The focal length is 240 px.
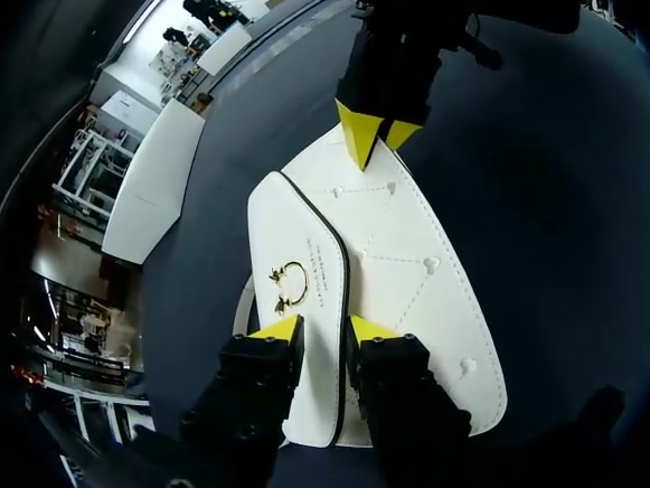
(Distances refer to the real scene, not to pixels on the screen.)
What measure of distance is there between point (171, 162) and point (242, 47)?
107.8 cm

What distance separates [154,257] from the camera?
48.5cm

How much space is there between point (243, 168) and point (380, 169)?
0.904 ft

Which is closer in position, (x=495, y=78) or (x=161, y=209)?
(x=495, y=78)

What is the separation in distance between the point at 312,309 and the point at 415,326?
55 mm

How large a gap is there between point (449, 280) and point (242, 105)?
1.853ft

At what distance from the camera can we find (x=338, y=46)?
0.33 meters

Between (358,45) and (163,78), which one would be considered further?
(163,78)

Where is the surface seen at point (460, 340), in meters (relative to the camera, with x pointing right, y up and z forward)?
(0.057, -0.042, 0.083)

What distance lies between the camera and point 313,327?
4.78 inches

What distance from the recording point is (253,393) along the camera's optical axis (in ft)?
0.21

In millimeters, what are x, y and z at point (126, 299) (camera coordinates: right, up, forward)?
(-3050, -897, 2637)

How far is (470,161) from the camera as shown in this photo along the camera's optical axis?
0.16 m

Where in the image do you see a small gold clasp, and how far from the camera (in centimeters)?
(291, 284), 14.0 centimeters

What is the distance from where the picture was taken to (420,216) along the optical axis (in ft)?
0.35

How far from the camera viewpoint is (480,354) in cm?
7.5

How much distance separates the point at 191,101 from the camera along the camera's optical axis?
14.013 feet
